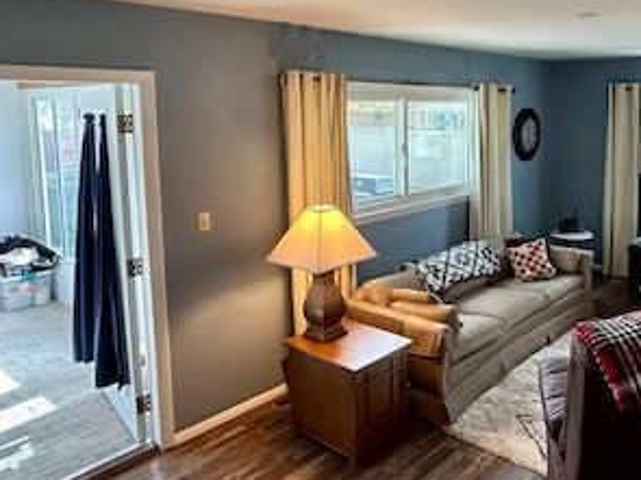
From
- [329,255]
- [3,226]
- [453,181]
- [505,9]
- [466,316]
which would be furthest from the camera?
[3,226]

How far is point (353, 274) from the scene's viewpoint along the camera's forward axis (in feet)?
13.9

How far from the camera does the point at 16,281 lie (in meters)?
6.20

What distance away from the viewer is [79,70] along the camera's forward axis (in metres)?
3.04

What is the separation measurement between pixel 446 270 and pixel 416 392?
1.09 meters

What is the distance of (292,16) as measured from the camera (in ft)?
11.1

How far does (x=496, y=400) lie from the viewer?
3.76 metres

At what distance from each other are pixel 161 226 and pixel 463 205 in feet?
9.10

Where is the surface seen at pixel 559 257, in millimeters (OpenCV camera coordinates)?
(2112, 166, 4926)

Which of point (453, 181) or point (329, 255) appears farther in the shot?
point (453, 181)

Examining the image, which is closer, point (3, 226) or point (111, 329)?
point (111, 329)

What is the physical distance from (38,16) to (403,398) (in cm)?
264

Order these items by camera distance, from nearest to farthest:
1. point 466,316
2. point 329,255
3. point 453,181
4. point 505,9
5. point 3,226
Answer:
point 505,9, point 329,255, point 466,316, point 453,181, point 3,226

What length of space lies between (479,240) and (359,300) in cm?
170

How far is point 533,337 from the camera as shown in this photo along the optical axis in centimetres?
433

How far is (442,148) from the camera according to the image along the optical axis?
5.05m

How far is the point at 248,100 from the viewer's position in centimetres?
363

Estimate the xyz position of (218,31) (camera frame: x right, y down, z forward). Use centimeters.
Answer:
(-55, -119, 344)

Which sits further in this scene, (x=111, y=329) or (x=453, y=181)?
(x=453, y=181)

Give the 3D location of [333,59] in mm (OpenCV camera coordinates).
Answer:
(104, -1236, 3980)

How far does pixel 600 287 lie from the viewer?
5.62 m

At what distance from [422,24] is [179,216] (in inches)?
71.7

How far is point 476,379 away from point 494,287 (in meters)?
1.05
